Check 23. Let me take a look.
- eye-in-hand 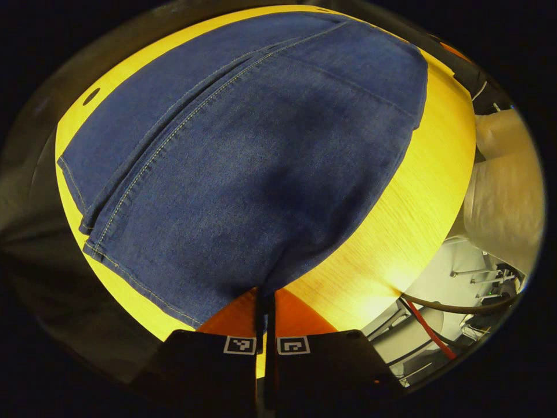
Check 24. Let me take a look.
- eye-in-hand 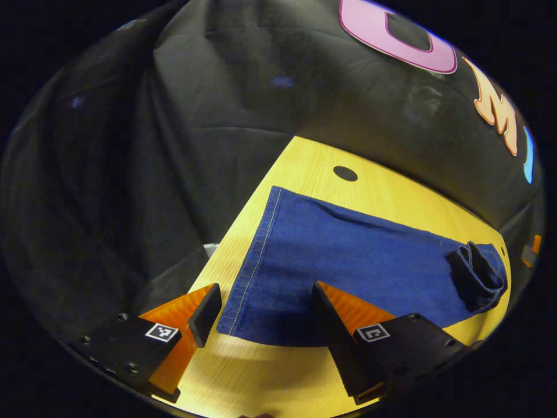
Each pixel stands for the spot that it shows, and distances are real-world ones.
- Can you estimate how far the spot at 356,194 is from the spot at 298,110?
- Roughly 25.8 cm.
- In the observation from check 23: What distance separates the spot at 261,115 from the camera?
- The camera is 13.0 cm from the spot at 261,115.
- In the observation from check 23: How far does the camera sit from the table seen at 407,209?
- Around 13.5 cm.
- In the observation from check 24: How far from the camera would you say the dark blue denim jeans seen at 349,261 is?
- Estimated at 19.7 cm.
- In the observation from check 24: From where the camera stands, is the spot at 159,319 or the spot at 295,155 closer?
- Pretty sure it's the spot at 159,319.
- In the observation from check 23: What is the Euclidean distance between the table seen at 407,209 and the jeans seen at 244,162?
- Estimated: 14.3 cm.
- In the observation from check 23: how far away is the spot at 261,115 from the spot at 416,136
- The distance is about 15.2 cm.
